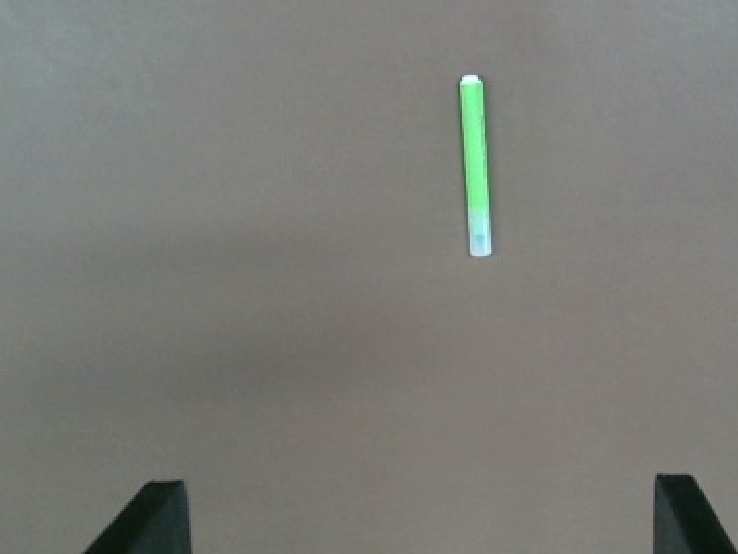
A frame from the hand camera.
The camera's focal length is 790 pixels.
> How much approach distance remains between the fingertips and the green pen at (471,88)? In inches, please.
16 inches
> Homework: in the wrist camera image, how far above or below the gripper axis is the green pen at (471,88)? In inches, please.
4 inches up
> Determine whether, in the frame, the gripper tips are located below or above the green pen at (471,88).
below
